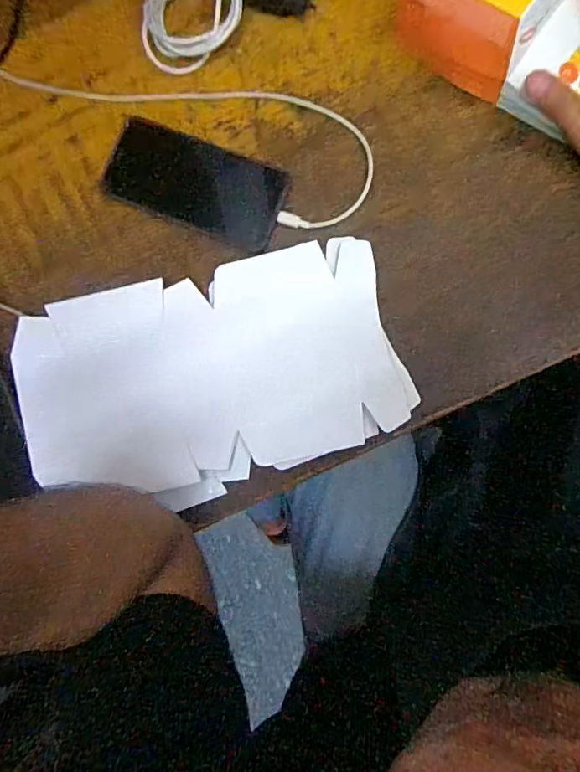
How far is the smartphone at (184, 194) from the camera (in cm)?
45.4
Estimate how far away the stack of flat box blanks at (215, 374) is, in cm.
43.1
